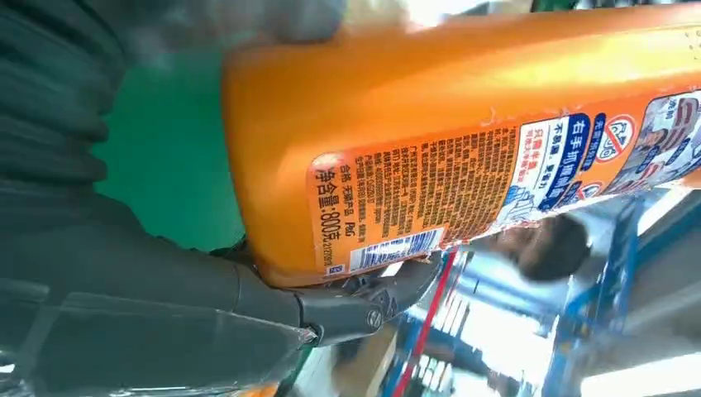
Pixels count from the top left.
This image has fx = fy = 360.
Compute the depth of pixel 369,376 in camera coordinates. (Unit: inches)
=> 39.9in from the camera.
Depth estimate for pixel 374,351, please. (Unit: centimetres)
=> It's roughly 104.7cm from the lens.
